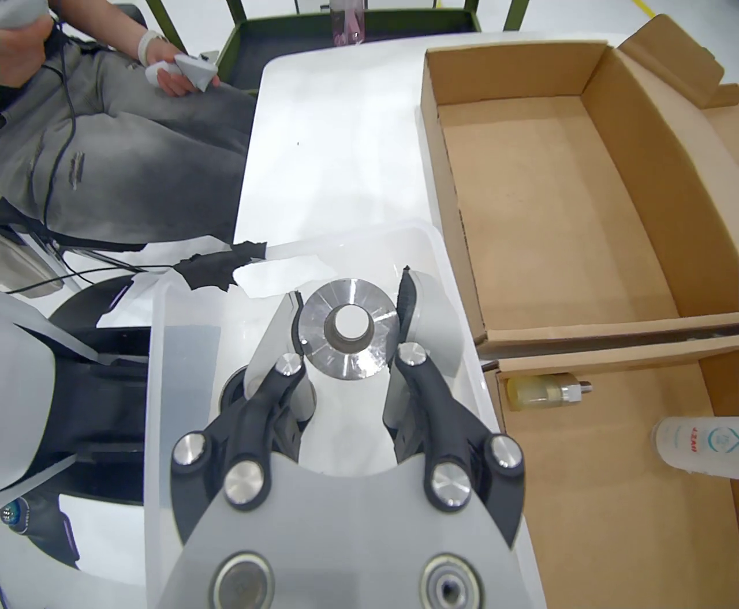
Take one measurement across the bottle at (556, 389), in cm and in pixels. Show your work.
Actual size ≈ 6.4 cm
Endpoints: (507, 394), (591, 387)
Apparent size = √((591 - 507)² + (394 - 387)²) = 84 px
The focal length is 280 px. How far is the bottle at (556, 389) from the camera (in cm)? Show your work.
Depth = focal length · actual size / apparent size = 280 · 6.4 / 84 = 21.3 cm
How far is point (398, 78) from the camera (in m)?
0.37
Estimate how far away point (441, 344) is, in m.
0.10
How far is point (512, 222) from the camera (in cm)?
27.4
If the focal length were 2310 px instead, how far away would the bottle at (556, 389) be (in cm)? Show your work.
Depth = focal length · actual size / apparent size = 2310 · 6.4 / 84 = 176.0 cm
